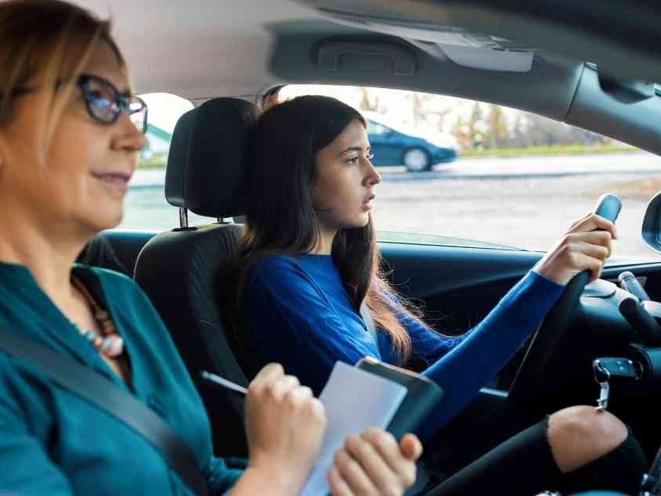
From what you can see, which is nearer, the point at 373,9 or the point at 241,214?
the point at 373,9

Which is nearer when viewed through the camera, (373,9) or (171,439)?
(171,439)

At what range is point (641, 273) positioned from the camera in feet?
8.68

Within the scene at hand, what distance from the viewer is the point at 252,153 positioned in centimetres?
215

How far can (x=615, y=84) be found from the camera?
1.78 m

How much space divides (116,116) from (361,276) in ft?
3.86

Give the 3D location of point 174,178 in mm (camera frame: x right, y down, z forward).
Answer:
(-388, -173, 2313)

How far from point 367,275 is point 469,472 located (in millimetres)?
652

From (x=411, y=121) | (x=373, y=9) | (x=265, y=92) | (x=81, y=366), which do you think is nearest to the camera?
(x=81, y=366)

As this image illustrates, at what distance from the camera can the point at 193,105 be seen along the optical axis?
110 inches

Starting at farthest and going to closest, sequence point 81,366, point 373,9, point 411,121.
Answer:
1. point 411,121
2. point 373,9
3. point 81,366

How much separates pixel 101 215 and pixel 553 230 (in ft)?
18.3

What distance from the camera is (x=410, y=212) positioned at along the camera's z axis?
24.1 ft

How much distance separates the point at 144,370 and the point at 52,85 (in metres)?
0.39

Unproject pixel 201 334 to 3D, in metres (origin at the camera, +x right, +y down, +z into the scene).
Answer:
(-0.28, 0.19, 2.00)

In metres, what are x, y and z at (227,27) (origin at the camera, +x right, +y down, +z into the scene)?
(-0.26, -0.55, 2.32)

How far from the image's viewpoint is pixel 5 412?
3.32 ft

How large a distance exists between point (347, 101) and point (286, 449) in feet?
4.16

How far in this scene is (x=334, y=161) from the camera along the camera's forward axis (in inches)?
82.1

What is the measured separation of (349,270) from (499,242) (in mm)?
866

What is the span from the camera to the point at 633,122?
2.21 metres

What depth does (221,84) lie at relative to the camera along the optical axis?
2.70 meters
